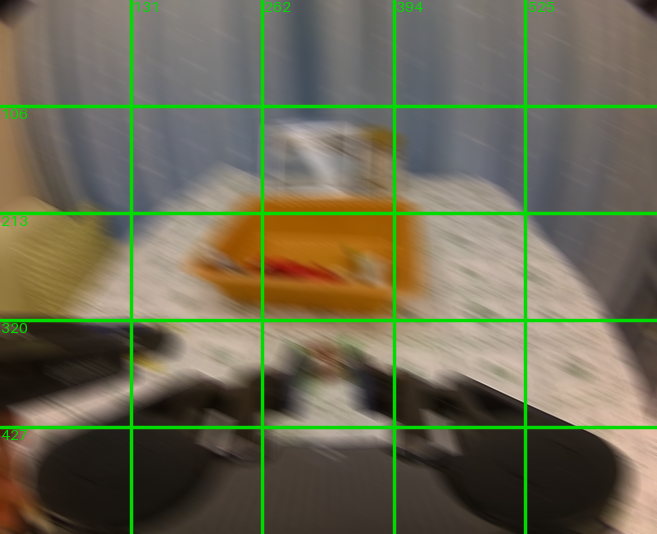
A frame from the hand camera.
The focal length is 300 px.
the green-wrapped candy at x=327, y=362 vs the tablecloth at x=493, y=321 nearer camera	The green-wrapped candy
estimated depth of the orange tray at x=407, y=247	35.9cm
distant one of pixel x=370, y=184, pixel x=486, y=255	Pixel x=370, y=184
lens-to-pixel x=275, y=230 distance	50.1cm
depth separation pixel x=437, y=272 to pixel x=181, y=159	44.9cm
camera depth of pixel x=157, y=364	30.8cm
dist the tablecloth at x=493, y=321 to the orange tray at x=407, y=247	13.9cm
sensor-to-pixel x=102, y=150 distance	84.9cm
